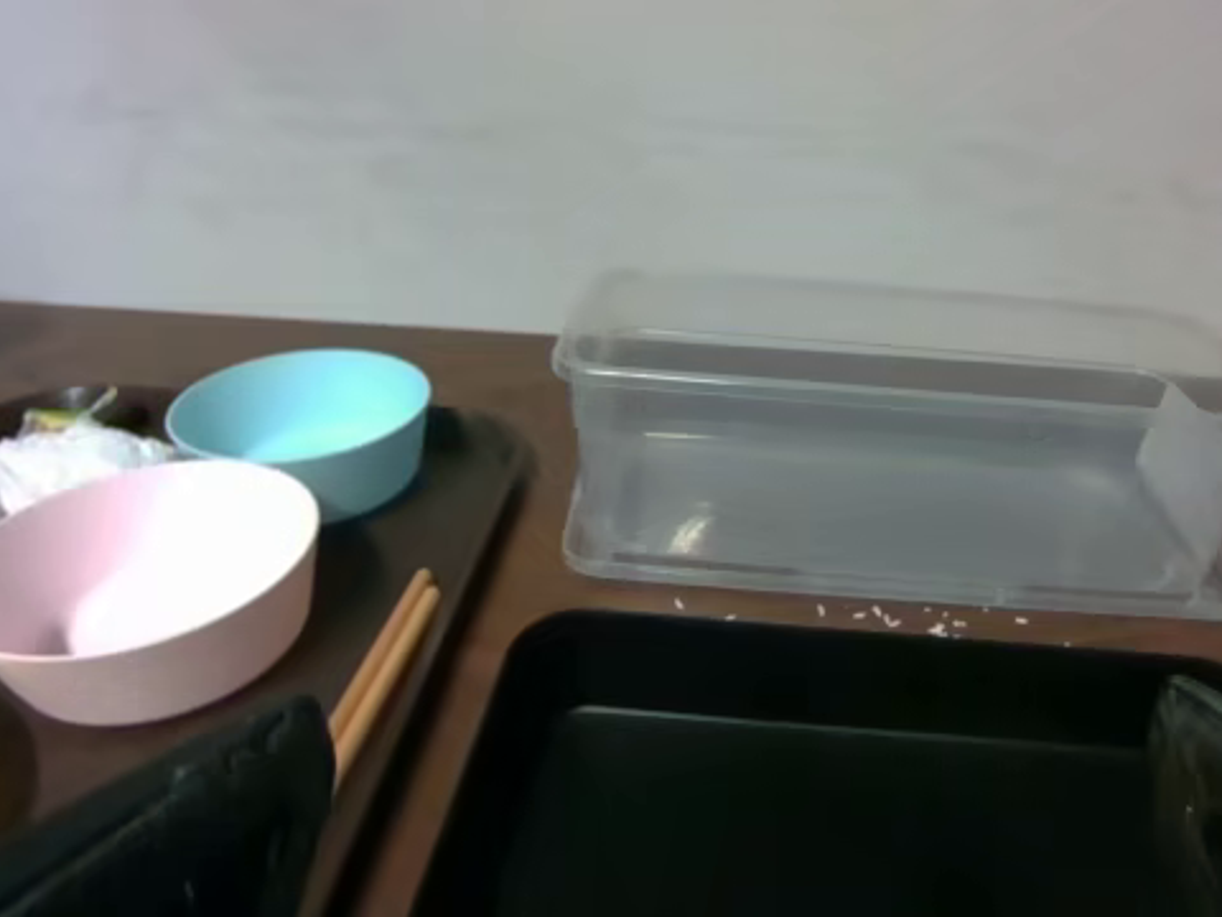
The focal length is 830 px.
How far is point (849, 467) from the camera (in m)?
0.467
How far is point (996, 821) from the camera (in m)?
0.280
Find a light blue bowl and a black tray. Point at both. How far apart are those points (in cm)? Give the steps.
Light blue bowl: at (311, 411), depth: about 45.1 cm
Black tray: at (731, 767), depth: about 29.3 cm
Difference across the image: about 26.5 cm
Depth difference = 45.1 - 29.3 = 15.8 cm
Distance = sqrt(difference across the image^2 + depth difference^2) = sqrt(26.5^2 + 15.8^2) = 30.9 cm
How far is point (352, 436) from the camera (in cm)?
45.4
